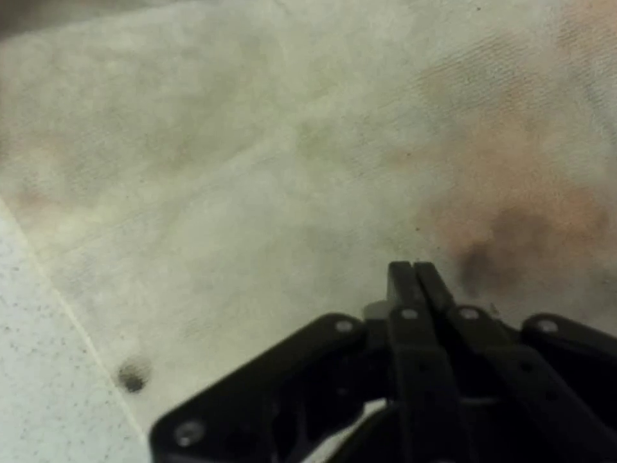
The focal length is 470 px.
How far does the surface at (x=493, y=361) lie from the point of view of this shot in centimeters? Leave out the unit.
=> 9.9
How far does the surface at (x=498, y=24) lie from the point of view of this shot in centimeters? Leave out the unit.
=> 19.9
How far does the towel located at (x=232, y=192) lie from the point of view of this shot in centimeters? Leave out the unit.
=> 21.7
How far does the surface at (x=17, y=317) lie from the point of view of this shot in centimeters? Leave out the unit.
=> 23.2
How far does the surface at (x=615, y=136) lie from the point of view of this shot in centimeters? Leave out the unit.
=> 20.8
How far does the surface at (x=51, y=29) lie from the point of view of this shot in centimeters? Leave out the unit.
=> 20.3
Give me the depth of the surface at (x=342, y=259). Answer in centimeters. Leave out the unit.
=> 22.0
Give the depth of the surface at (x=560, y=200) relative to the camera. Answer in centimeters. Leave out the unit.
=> 21.4
